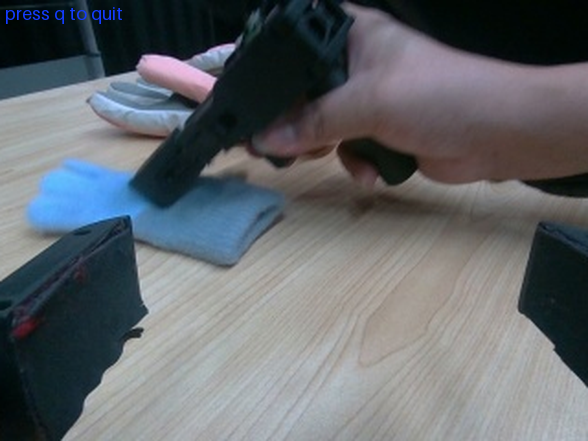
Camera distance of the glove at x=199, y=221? 8.4 inches
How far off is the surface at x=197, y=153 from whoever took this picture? 7.6 inches
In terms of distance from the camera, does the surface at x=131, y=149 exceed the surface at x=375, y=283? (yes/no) yes
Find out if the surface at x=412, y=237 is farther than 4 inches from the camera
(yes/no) yes
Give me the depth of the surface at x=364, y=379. 5.8 inches
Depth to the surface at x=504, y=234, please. 8.9 inches
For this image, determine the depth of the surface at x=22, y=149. 12.6 inches
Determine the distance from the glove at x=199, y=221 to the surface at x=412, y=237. 4.6 inches
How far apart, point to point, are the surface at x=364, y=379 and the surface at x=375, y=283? 2.1 inches
